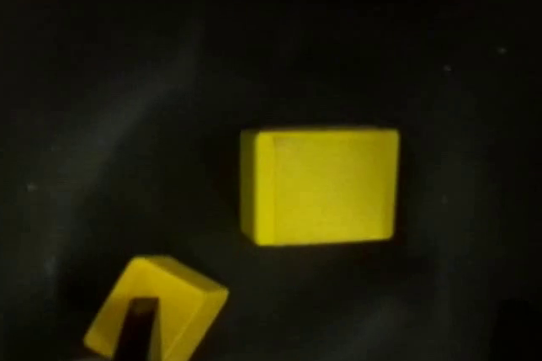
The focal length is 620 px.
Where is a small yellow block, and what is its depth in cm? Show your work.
Pixel: (317, 172)
Opposite edges: (319, 128), (320, 242)
Apparent span = sqrt((320 - 319)^2 + (242 - 128)^2) = 114 px
Actual span ≈ 2.8 cm
Distance from the camera = focal length * actual span / apparent span = 620 * 2.8 / 114 = 15.2 cm
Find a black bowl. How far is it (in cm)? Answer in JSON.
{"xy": [67, 82], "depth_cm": 14.2}
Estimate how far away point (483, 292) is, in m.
0.171
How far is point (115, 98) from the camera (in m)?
0.153
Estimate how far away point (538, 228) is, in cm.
15.9
